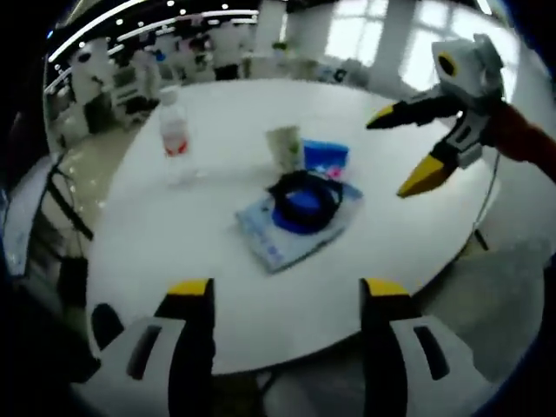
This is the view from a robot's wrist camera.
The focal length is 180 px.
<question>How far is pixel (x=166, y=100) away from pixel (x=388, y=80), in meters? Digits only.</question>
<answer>1.788</answer>
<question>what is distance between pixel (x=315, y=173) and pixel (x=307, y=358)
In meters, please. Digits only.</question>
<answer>0.284</answer>
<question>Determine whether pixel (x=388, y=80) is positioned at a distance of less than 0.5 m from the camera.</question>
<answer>no</answer>
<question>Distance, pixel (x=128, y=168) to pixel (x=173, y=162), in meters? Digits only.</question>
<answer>0.184</answer>
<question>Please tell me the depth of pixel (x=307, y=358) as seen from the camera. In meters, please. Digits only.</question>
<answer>0.158</answer>
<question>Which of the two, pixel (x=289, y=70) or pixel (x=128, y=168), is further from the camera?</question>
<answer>pixel (x=289, y=70)</answer>
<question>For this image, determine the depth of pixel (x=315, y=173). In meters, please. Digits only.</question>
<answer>0.319</answer>
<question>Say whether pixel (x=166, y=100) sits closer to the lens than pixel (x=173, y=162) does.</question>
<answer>yes</answer>
